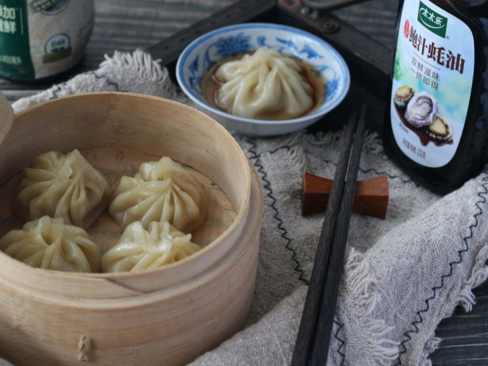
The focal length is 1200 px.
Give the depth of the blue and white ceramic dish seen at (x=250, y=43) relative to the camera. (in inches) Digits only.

29.7

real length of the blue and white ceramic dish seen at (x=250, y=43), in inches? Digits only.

4.1

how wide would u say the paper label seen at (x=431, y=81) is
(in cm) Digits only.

4.2

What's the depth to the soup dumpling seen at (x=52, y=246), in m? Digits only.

0.574

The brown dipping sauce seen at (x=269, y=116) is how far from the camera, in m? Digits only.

0.713

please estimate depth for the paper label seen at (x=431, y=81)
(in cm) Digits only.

64.4

